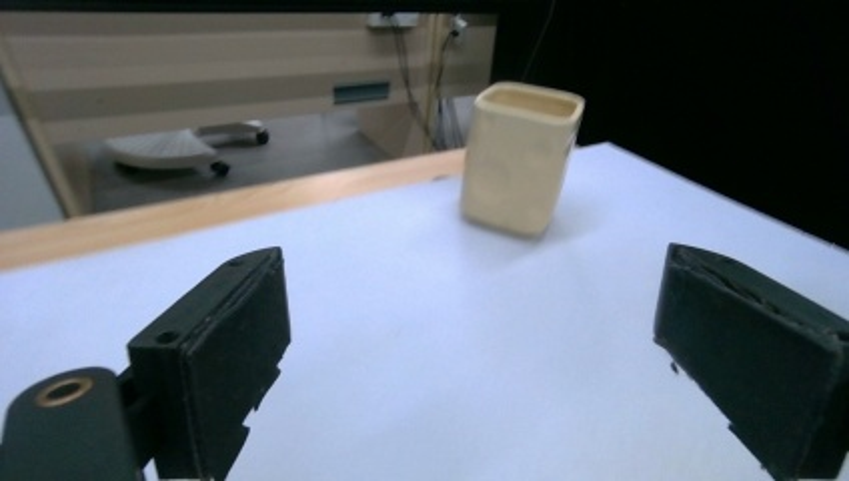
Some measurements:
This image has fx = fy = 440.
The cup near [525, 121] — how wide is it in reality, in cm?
8.1 cm
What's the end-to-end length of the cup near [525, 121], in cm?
13.2 cm
